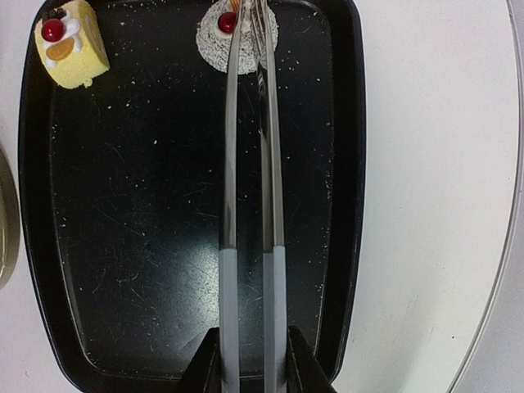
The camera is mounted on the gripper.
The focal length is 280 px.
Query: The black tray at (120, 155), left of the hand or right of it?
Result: It's left for the black tray at (120, 155).
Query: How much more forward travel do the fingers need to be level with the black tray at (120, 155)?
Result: Estimated 0.11 m.
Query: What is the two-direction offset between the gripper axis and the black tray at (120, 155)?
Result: Go 0.09 m left and 0.03 m up.
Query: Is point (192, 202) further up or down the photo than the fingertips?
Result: Point (192, 202) is further up in the photo.
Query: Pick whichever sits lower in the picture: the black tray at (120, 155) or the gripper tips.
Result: The gripper tips are lower in the picture.
